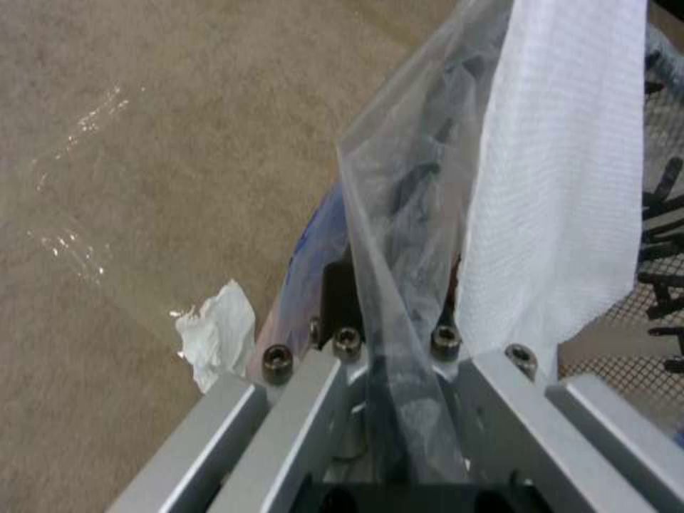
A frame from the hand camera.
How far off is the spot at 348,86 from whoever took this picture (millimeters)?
649 millimeters
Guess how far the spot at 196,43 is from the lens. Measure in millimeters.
605 millimeters
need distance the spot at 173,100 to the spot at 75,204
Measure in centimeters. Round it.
18 centimeters
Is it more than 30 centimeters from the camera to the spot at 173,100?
yes
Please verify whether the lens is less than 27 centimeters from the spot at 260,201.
no
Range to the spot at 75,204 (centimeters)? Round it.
45 centimeters
